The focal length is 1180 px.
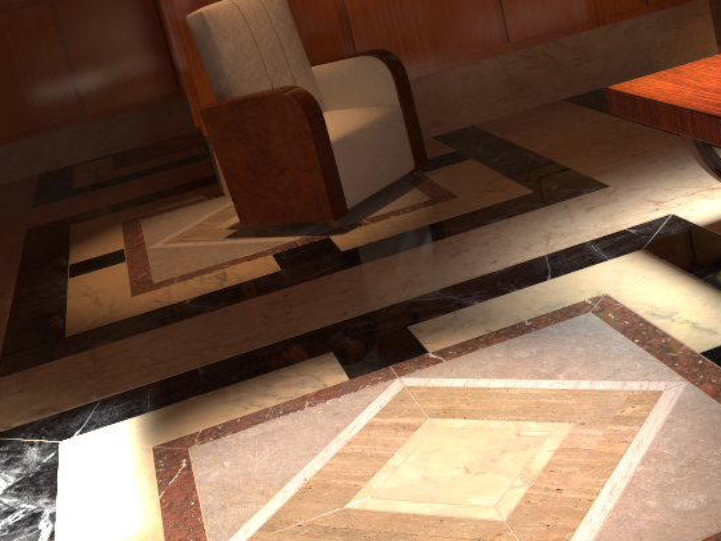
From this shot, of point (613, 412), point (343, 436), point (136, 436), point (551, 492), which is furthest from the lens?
point (136, 436)

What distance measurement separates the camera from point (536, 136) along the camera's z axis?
5485mm

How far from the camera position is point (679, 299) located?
3284mm

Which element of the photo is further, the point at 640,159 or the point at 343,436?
the point at 640,159

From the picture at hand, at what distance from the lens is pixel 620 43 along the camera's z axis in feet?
20.1

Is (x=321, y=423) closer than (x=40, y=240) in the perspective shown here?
Yes

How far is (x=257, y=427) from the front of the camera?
321cm

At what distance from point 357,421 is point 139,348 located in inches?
47.9

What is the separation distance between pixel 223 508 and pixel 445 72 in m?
3.55

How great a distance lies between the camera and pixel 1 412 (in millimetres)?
3805

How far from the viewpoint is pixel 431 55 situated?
5.87 m

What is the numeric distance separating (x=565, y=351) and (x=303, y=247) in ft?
5.75

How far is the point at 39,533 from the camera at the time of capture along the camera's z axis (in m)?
2.96

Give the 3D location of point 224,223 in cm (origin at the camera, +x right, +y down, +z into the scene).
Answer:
(-61, -22, 537)

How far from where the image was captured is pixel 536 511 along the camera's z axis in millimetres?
2467

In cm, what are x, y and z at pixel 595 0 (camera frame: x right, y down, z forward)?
(122, -140, 598)

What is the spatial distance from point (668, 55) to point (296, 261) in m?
2.76

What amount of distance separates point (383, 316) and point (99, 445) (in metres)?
0.93

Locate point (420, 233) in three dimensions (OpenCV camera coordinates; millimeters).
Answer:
(228, -139, 4480)

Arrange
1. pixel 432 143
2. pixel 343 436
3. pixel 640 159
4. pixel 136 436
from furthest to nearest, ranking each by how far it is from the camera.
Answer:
1. pixel 432 143
2. pixel 640 159
3. pixel 136 436
4. pixel 343 436

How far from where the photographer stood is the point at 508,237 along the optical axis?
4173 millimetres

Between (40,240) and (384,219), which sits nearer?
(384,219)

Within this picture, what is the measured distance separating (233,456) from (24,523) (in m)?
0.52
